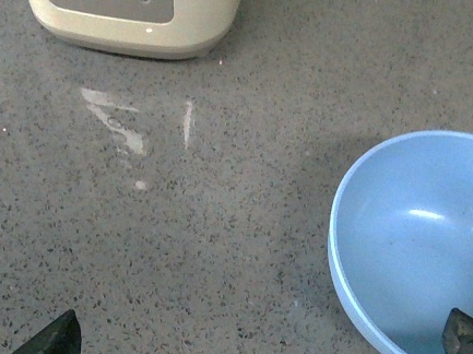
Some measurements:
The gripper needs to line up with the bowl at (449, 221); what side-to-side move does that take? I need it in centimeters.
Something like 12.7 cm right.
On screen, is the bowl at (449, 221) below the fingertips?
No.
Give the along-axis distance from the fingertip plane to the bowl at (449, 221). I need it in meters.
0.145 m more.
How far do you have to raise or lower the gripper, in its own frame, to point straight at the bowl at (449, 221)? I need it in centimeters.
Shift 5.1 cm down.
